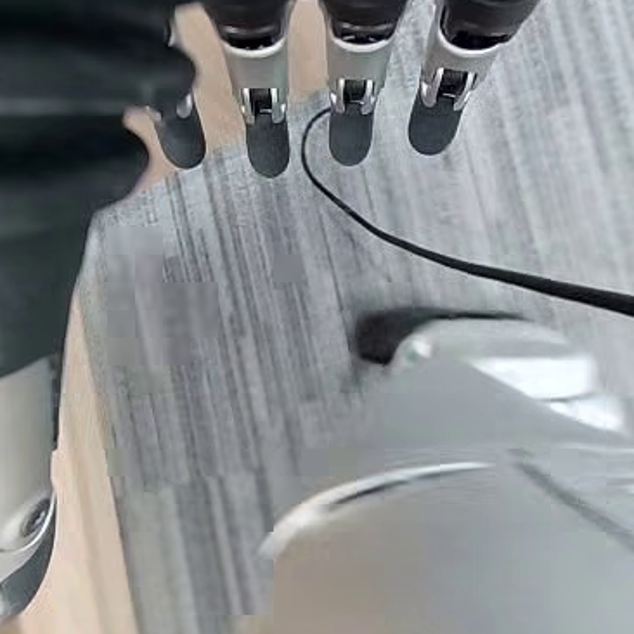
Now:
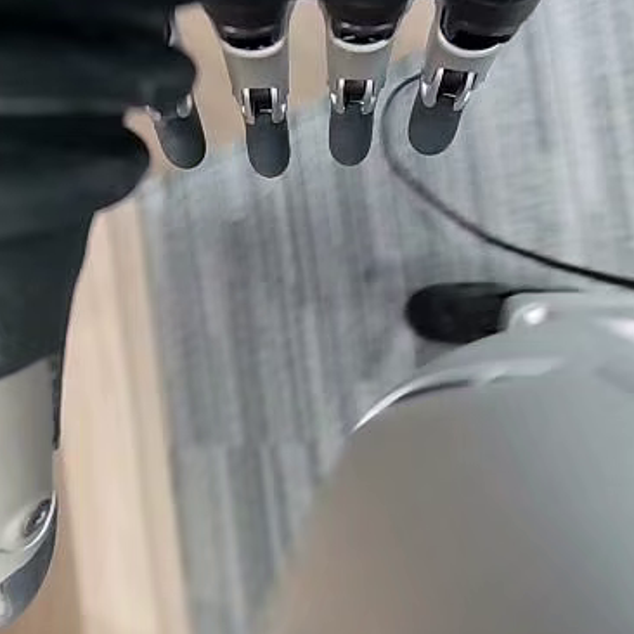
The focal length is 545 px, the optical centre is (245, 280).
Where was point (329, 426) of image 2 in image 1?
[276, 451]
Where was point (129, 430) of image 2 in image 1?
[71, 478]
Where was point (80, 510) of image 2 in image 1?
hidden
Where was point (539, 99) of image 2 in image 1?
hidden
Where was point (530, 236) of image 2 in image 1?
[445, 251]
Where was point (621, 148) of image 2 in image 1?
[515, 165]
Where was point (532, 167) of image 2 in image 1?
[440, 187]
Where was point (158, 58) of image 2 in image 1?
on the gripper
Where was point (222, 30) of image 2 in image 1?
on the gripper
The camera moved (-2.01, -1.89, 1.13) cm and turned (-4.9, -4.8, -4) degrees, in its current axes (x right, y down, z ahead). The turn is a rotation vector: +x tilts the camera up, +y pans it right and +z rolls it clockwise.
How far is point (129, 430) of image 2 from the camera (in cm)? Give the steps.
In image 1: (71, 478)
Lens distortion: small
Without the rotation = (71, 478) rotated by (4.9, 4.8, 4) degrees = (113, 412)
Disparity in y = 412 - 430 = -18 px
Pixels from centre = 412 - 280 = 132 px
Depth = (focal length * move down - pixels from centre * move ahead) / disparity = (545 * (-1.89) - 132 * 1.13) / (-18) = (-1030.05 - 149.16) / (-18) = -1179.21 / (-18) = 65.5 cm
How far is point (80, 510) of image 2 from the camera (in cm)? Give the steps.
In image 1: hidden, so can't triangulate
Depth by eye: about 67.6 cm
